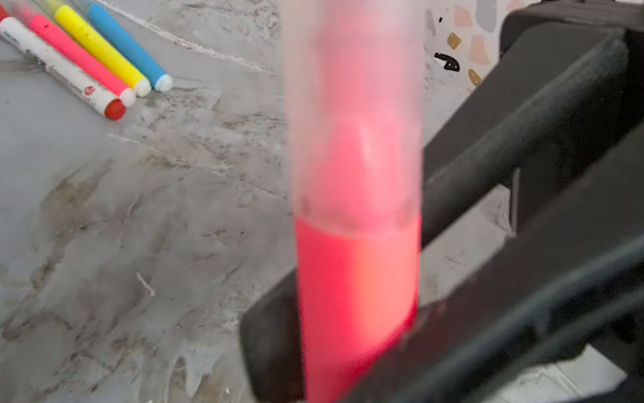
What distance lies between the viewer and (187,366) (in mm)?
292

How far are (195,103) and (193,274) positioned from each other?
0.508ft

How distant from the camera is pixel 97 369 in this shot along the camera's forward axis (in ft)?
0.900

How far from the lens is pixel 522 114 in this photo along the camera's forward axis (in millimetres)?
79

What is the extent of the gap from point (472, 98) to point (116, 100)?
0.336 meters

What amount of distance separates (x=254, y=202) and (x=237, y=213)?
1.8 cm

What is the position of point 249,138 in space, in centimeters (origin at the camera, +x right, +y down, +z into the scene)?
(-6.0, -5.1, 42.3)

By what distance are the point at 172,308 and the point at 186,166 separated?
0.358 feet

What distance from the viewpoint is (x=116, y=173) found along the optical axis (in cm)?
35.0

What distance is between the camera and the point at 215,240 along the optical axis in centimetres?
34.9

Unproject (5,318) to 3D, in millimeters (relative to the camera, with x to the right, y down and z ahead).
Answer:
(-159, 53, 273)

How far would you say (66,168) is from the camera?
338 millimetres

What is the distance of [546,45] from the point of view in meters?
0.088

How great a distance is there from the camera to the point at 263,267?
350 mm

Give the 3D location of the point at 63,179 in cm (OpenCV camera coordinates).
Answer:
(-16.3, -1.5, 33.2)

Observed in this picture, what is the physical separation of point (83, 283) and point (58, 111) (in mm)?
132

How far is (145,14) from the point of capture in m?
0.468

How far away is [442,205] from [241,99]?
39.3cm

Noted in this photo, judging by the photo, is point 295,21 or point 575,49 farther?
point 575,49
